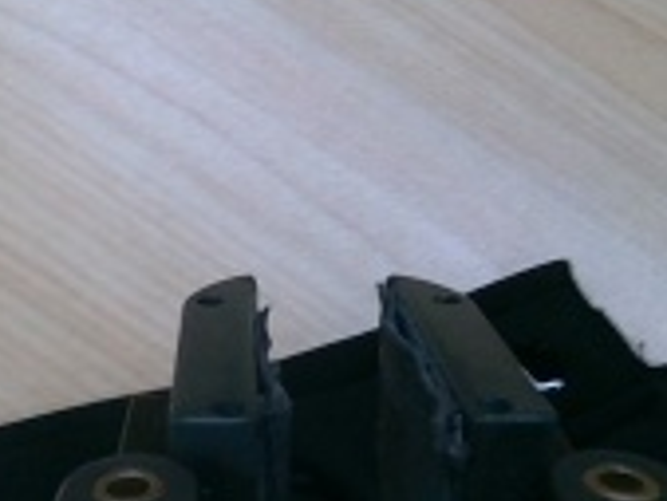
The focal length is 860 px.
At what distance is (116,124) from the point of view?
0.184m

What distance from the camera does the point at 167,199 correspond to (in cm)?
18.0

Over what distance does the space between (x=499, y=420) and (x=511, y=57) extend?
13.7 cm

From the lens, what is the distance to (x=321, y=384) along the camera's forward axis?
16.7 cm

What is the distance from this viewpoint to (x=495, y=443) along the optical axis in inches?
2.87

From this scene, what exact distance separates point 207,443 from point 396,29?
14.2 cm

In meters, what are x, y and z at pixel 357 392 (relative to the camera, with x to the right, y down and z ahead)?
(0.004, 0.028, 0.167)

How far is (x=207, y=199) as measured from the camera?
180mm

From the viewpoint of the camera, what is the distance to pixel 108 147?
0.182m

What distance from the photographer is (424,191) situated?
18.4 centimetres

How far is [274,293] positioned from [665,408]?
79 millimetres

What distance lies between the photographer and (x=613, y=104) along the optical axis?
0.194 m

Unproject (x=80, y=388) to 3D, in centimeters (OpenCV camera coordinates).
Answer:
(-5.1, 2.8, 16.7)

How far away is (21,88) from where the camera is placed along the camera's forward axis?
186mm

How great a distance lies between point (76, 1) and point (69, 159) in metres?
0.039

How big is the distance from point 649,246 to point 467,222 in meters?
0.038

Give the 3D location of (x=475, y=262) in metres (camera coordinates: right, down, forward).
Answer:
(0.029, 0.003, 0.181)
